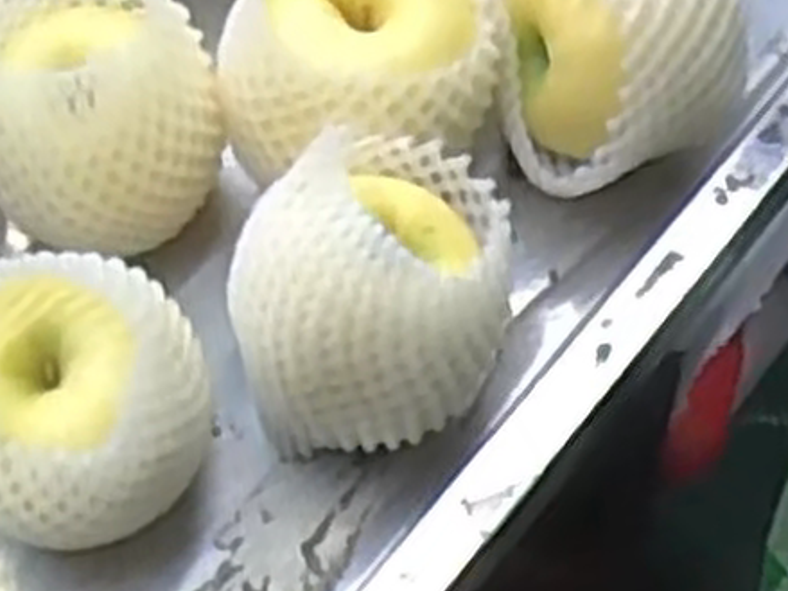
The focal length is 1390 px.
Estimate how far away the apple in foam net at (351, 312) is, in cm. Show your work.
Edges: (343, 126), (343, 451)
Real size ≈ 10.4 cm
Size in pixels = 451 − 126 = 325 px
Distance = focal length × real size / size in pixels = 1390 × 10.4 / 325 = 44.5 cm
